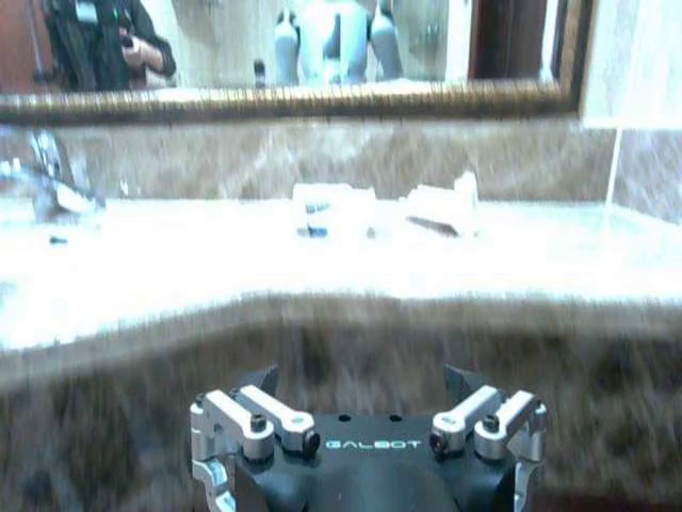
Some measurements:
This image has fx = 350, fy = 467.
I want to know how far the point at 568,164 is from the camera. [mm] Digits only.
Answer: 677
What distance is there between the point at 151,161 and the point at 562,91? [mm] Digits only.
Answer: 844
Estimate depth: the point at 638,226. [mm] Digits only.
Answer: 546
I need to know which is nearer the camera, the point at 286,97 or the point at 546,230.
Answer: point at 546,230
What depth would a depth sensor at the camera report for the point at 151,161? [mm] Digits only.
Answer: 762
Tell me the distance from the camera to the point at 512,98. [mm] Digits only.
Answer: 655
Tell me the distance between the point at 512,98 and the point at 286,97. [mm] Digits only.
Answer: 438
